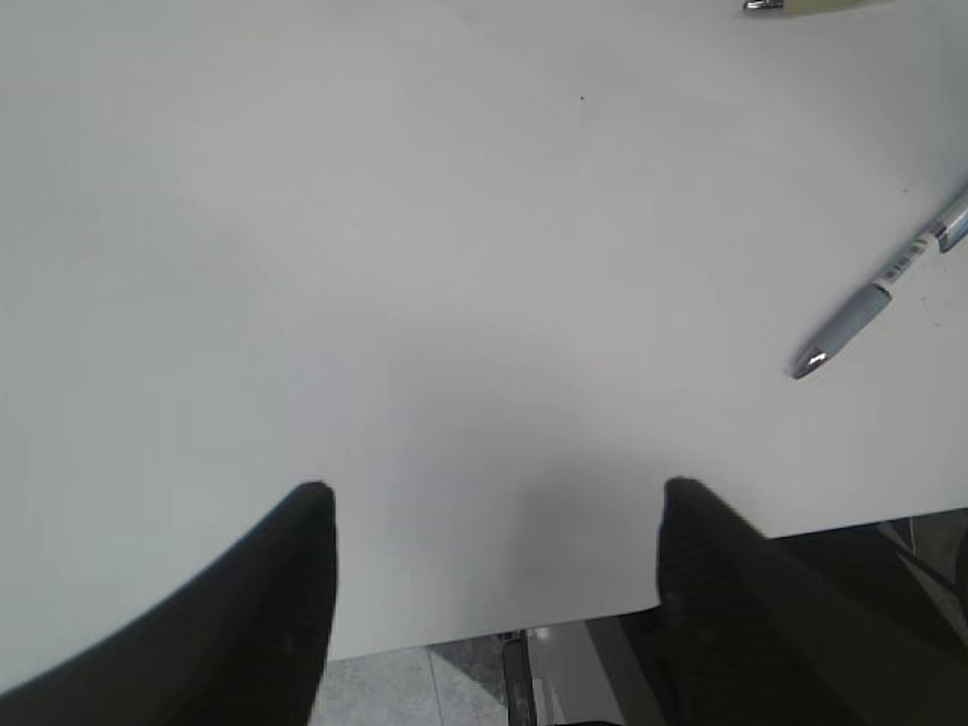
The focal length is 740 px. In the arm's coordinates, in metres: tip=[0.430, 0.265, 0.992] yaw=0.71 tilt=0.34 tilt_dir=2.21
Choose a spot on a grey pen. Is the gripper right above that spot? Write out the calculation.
Grey pen: pixel (946, 230)
Going straight down, the gripper lands at: (478, 390)
Offset right in the picture ≈ 0.214 m
Offset up in the picture ≈ 0.076 m
Picture right, in the arm's axes = (cos(yaw), sin(yaw)) = (cos(0.71), sin(0.71)) = (0.758, 0.652)
Picture up, in the arm's axes = (-sin(yaw), cos(yaw)) = (-0.652, 0.758)
Move = offset right × picture right + offset up × picture up = 0.214 × (0.758, 0.652) + 0.076 × (-0.652, 0.758) = (0.113, 0.197) m
Target = tip + move = (0.430, 0.265) + (0.113, 0.197) = (0.543, 0.462) m
Distance to move = √(0.113² + 0.197²) = 0.227 m
Lined up (within 0.02 m)? 0.227 ≥ 0.02, so no
